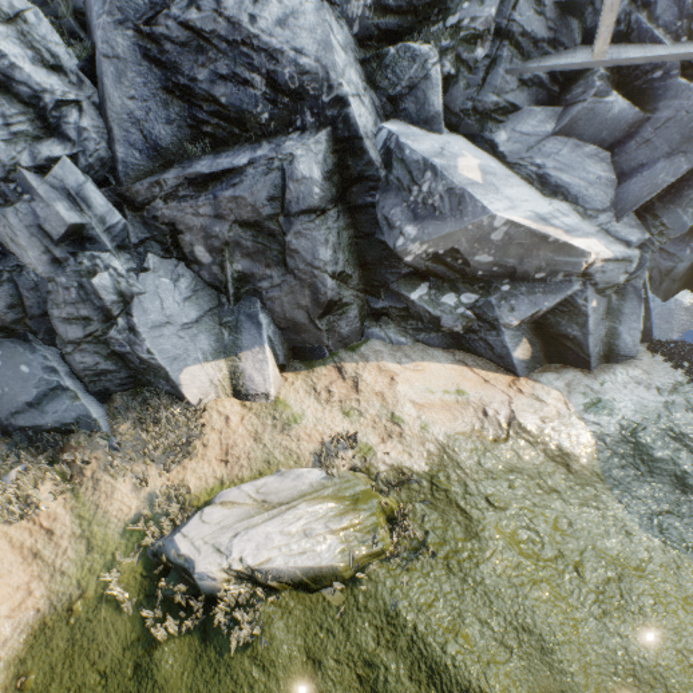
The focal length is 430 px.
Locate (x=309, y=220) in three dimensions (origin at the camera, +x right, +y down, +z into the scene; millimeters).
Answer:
(-785, -2537, 8792)

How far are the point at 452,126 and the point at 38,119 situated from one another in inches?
357

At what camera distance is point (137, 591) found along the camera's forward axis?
22.3 feet

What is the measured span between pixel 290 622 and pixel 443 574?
102 inches

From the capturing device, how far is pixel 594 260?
10.1 m

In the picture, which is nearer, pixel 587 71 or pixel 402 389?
pixel 402 389

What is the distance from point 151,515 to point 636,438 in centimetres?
1004

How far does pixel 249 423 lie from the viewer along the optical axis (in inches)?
355

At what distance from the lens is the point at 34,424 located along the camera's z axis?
8.78 meters

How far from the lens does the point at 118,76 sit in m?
8.34

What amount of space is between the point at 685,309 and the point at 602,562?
10.2 meters

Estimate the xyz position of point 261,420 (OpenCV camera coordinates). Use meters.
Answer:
(-1.87, 1.62, 9.06)

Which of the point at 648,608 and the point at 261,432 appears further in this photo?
the point at 261,432

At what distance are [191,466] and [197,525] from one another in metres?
1.38

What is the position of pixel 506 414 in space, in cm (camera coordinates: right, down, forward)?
(342, 149, 950)

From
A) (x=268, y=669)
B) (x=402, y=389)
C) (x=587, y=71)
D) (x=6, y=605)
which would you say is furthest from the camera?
(x=587, y=71)

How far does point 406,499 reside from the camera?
8004 mm

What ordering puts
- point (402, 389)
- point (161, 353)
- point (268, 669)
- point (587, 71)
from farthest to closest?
1. point (587, 71)
2. point (402, 389)
3. point (161, 353)
4. point (268, 669)

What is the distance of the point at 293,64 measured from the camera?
8441mm

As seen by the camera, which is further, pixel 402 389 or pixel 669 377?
pixel 669 377

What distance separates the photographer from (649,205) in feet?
34.4

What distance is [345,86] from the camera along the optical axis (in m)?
8.75

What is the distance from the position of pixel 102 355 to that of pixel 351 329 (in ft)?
18.5
